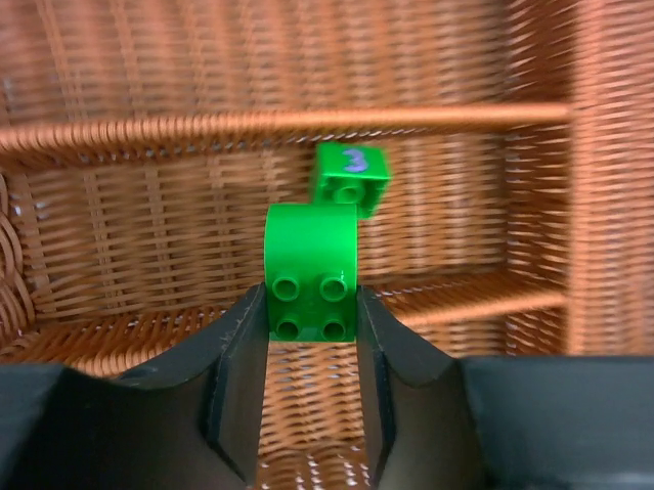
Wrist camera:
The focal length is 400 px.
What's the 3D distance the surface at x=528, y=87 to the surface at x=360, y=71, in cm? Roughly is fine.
About 8 cm
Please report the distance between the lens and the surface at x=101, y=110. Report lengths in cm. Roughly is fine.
About 19 cm
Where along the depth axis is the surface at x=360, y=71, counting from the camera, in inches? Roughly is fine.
About 8 in
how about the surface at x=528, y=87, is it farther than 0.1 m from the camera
Yes
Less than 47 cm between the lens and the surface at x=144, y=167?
Yes
